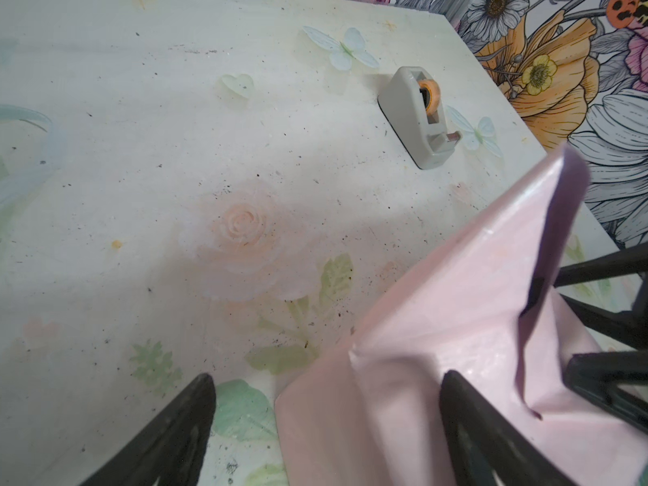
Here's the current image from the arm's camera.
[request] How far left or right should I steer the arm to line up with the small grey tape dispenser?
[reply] 117 mm to the right.
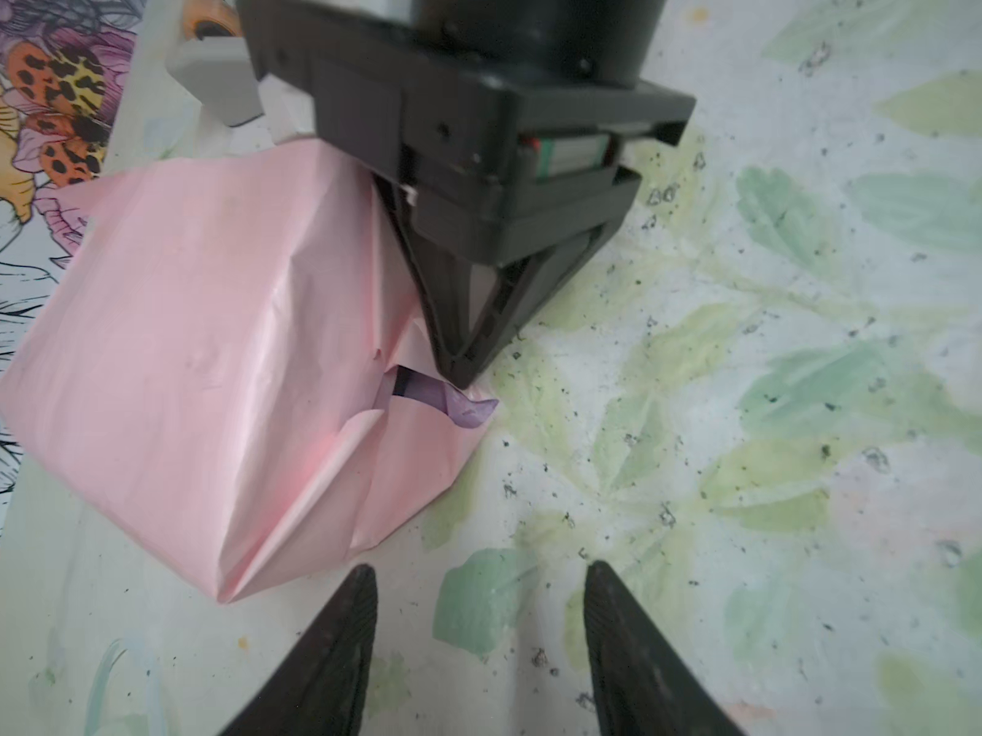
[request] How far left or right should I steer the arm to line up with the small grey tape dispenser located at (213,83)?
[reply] 184 mm to the left.
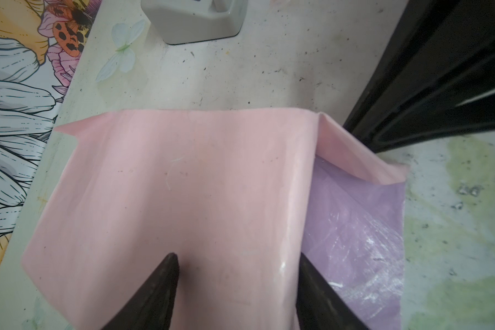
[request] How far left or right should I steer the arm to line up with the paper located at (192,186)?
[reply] 23 mm to the left.
